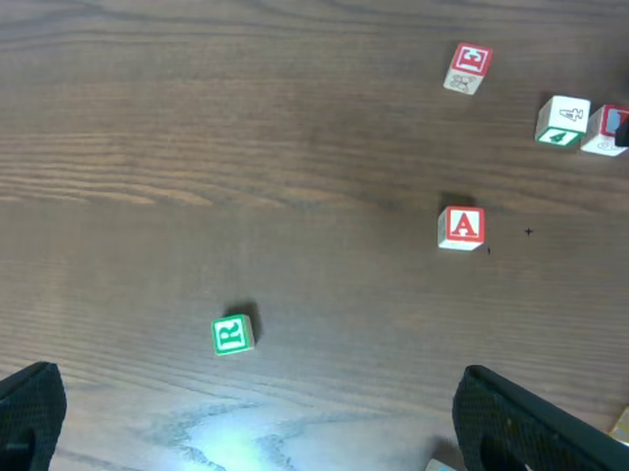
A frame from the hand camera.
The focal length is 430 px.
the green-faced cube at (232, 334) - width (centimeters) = 3.5
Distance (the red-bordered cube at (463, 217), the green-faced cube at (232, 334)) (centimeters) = 21.6
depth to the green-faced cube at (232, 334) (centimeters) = 36.3
